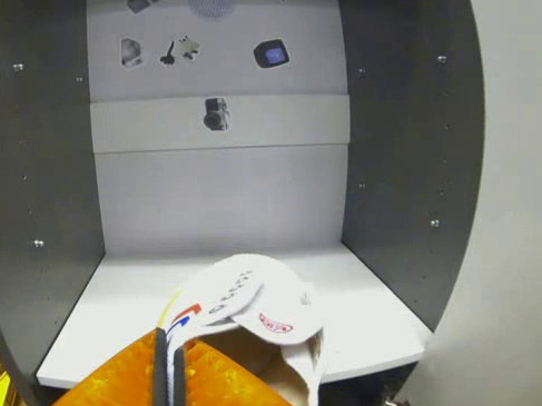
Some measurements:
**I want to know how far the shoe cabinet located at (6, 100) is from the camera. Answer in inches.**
7.7 in

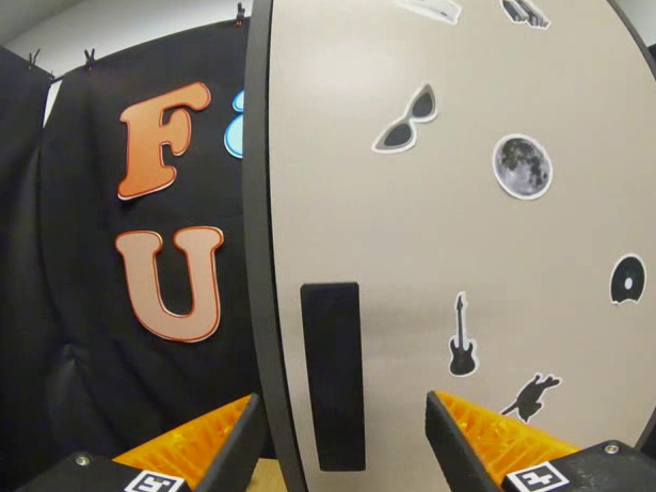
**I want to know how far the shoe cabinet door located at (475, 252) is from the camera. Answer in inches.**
7.5 in

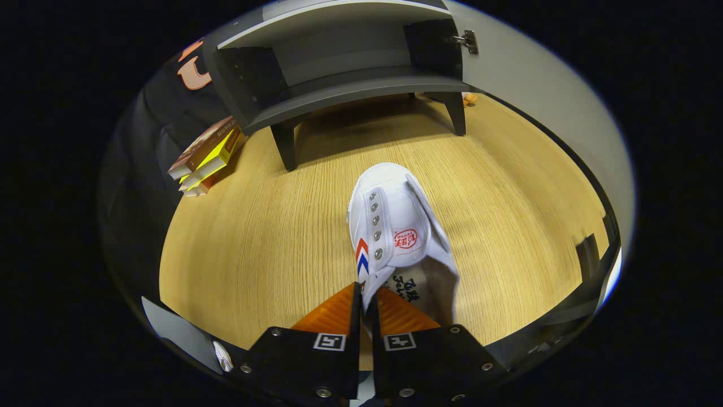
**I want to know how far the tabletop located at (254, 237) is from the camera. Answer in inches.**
9.5 in

